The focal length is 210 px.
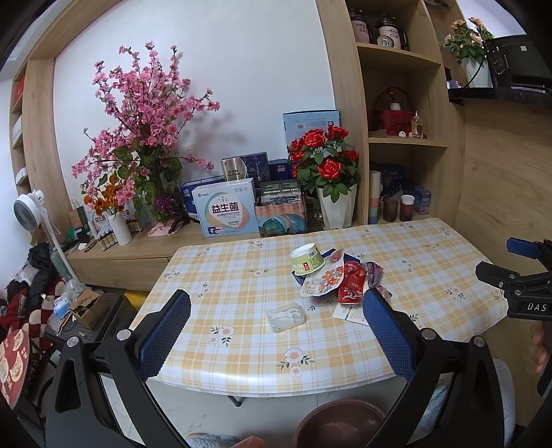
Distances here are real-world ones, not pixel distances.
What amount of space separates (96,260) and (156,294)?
0.808 metres

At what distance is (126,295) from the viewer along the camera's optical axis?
1069 mm

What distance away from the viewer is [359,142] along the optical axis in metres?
0.703

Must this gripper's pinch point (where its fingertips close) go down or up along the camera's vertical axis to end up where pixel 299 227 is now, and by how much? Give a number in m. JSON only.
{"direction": "up", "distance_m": 0.039}

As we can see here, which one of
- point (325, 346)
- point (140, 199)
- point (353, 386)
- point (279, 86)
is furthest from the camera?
point (140, 199)

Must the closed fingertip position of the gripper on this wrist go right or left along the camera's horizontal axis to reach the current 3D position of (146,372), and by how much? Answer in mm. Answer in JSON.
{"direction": "left", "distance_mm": 51}

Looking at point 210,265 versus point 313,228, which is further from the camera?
point 313,228

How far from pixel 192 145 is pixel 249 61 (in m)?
0.552

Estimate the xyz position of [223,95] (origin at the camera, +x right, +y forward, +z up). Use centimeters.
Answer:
(-26.2, 91.7, 68.9)

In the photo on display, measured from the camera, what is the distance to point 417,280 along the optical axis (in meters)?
0.493

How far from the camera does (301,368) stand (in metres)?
0.347

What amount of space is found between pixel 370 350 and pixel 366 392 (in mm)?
502

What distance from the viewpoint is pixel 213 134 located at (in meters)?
1.016

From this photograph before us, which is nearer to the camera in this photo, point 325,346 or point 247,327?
point 325,346

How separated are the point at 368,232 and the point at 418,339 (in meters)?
0.769

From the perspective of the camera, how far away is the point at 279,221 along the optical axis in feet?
2.727

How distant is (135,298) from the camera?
1067 millimetres

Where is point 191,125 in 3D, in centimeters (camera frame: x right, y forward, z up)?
(-44.7, 99.1, 56.3)

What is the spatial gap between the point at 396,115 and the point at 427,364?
104.3 centimetres

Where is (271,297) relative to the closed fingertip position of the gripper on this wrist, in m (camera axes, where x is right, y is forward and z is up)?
(-0.008, 0.410, -0.146)

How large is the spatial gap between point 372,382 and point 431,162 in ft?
3.134

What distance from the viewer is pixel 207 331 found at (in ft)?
1.484

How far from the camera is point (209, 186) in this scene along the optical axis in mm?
857

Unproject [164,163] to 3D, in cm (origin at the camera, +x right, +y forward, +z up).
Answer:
(-57.3, 96.1, 34.1)

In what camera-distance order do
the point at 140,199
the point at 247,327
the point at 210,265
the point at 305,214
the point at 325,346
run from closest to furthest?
1. the point at 325,346
2. the point at 247,327
3. the point at 210,265
4. the point at 305,214
5. the point at 140,199

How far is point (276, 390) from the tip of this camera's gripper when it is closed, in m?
0.334

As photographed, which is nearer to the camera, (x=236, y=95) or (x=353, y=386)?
(x=353, y=386)
